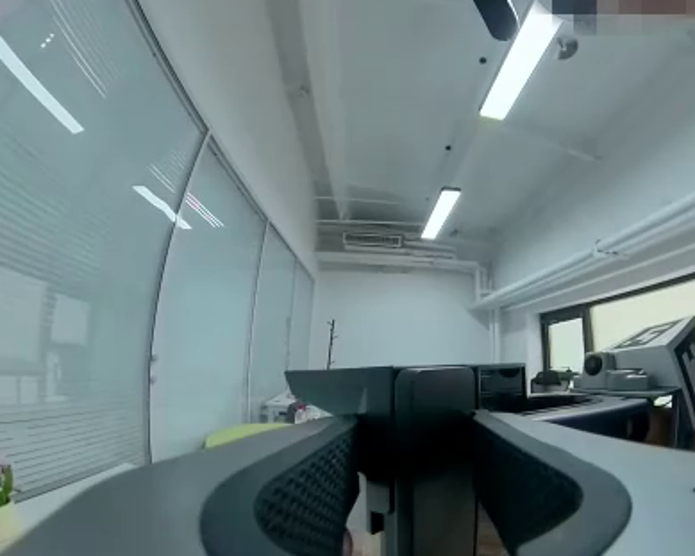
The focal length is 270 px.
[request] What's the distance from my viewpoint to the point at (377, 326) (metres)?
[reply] 4.2 meters
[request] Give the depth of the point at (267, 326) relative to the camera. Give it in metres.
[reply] 2.5 meters
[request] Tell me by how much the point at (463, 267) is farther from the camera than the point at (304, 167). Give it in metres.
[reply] 0.8 meters
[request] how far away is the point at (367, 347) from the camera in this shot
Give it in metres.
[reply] 4.1 meters
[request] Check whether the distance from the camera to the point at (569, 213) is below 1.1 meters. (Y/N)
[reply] N
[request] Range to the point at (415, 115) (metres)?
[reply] 2.3 meters
